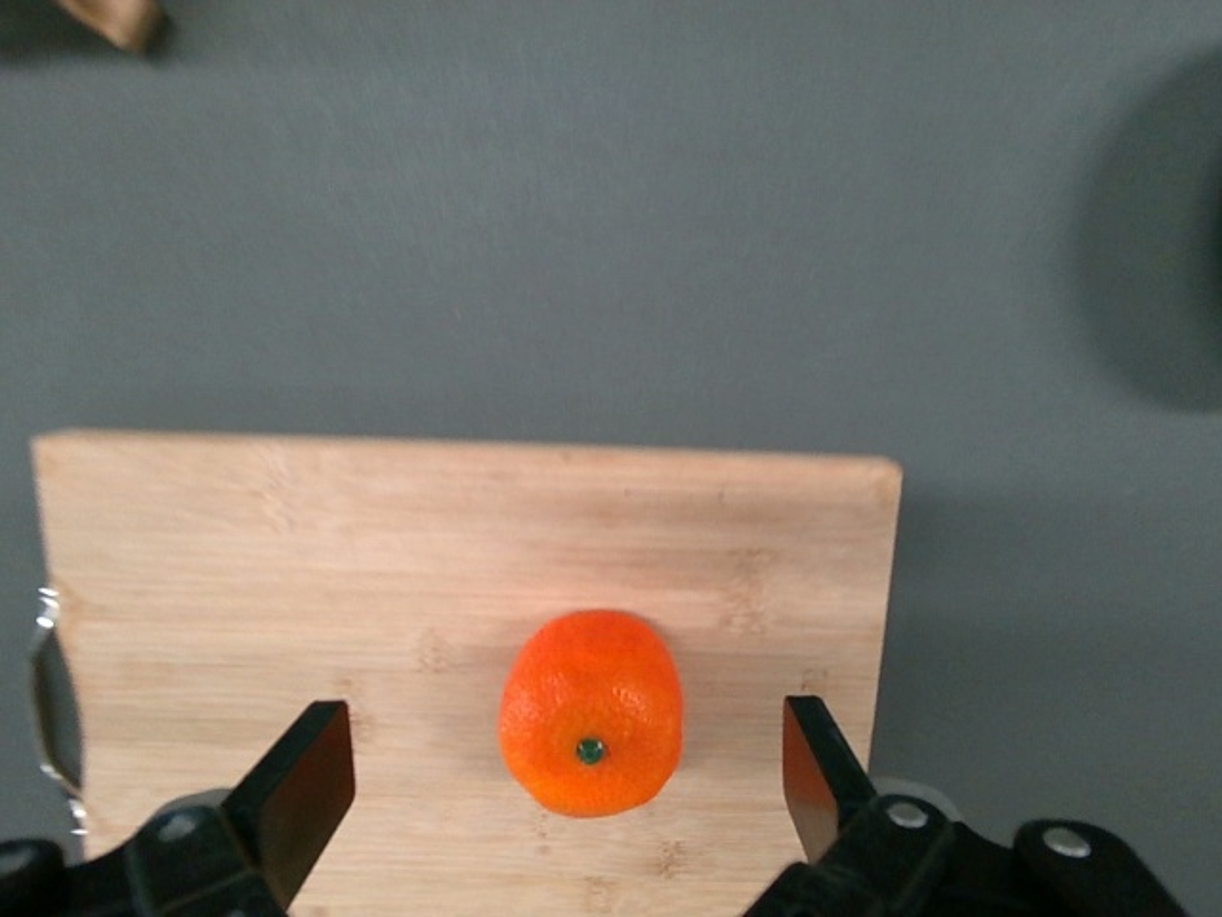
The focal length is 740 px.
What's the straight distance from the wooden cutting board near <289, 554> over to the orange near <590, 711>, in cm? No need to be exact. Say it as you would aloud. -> thirteen centimetres
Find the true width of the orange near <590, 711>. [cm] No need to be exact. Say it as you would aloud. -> seven centimetres
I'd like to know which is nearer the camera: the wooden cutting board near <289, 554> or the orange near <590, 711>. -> the orange
